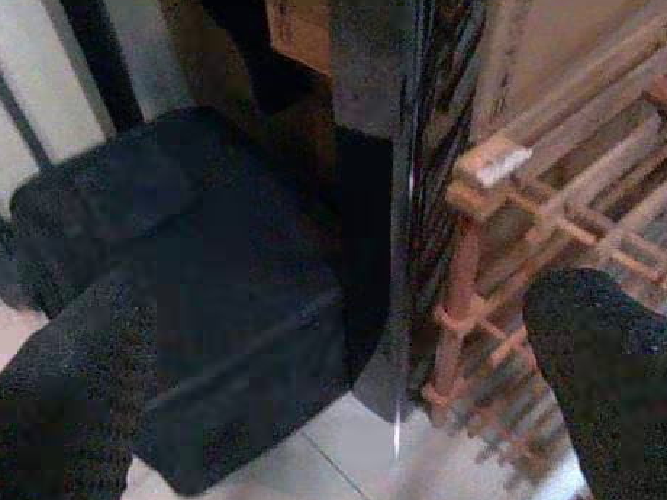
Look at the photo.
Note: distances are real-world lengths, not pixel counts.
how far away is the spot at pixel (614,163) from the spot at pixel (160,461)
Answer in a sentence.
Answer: The segment joining the spot at pixel (160,461) and the spot at pixel (614,163) has a length of 0.583 meters.
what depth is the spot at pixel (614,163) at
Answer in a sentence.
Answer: The spot at pixel (614,163) appears at a camera distance of 0.465 meters.
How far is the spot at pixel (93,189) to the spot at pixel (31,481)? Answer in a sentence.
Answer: The actual distance between the spot at pixel (93,189) and the spot at pixel (31,481) is close to 0.827 meters.
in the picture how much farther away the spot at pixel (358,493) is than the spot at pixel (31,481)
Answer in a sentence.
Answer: Along the optical axis, the spot at pixel (358,493) is offset behind the spot at pixel (31,481) by 0.710 meters.
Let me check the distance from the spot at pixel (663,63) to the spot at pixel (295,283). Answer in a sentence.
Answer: From the spot at pixel (663,63) to the spot at pixel (295,283) it is 0.418 meters.
